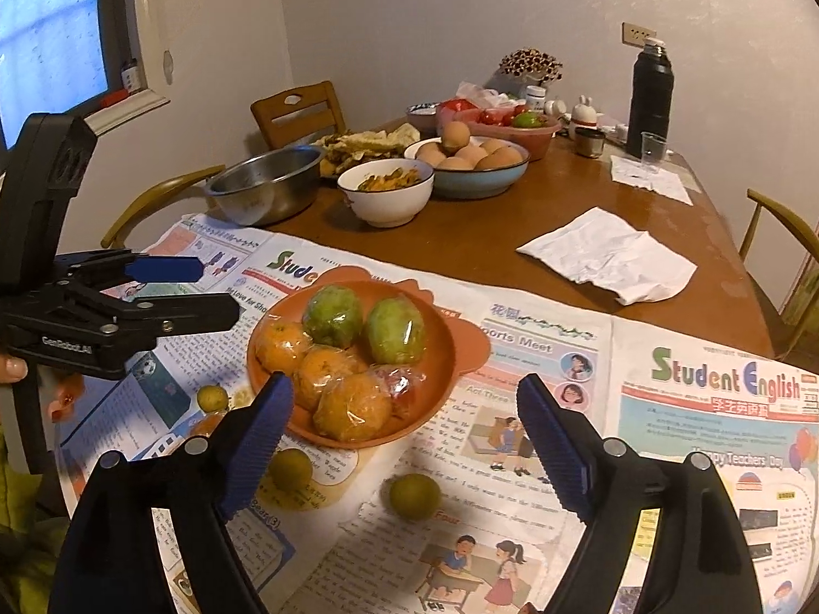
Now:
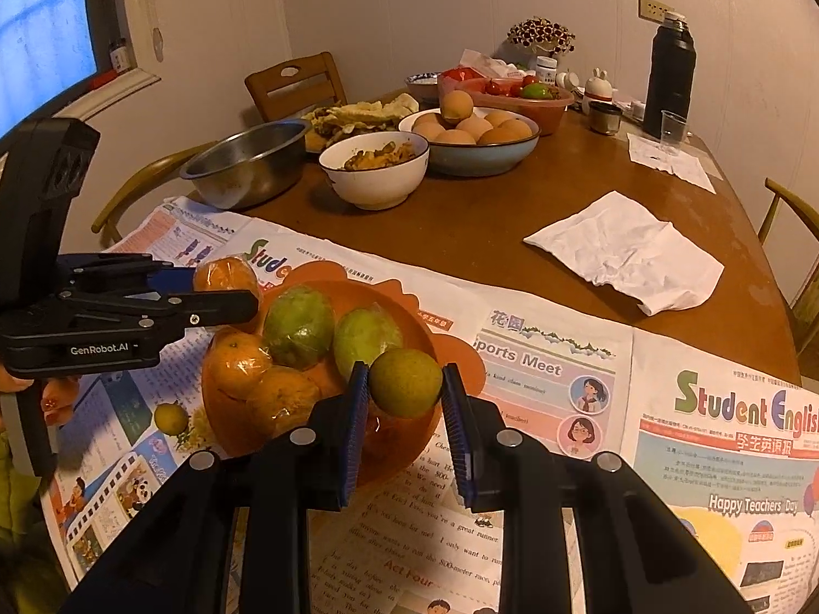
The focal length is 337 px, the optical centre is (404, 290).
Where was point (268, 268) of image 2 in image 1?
[296, 274]
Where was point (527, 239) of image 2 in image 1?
[519, 249]
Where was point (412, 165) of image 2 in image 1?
[419, 188]
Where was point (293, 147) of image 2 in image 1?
[310, 171]
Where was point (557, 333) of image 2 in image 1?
[547, 320]
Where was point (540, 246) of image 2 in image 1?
[530, 254]
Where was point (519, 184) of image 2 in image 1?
[511, 204]
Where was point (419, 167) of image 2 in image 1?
[425, 190]
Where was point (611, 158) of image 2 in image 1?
[595, 178]
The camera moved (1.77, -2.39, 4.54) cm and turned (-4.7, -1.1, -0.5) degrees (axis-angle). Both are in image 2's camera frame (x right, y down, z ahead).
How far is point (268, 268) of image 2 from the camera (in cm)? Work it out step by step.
Match in image 1: (296, 274)
Lens distortion: too large to triangulate
Estimated depth ~ 27.7 cm
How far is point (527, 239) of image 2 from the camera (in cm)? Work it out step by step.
Match in image 1: (519, 249)
Lens distortion: small
Corrected for the turn = (519, 249) rotated by (4.7, 1.1, 0.5) degrees = (528, 221)
Shift in y = 221 - 239 = -18 px
Pixels from centre = 221 - 290 = -69 px
Depth = (focal length * move down - pixels from centre * move ahead) / shift = (337 * (-2.39) - (-69) * 4.54) / (-18) = (-805.43 - (-313.26)) / (-18) = -492.17 / (-18) = 27.3 cm
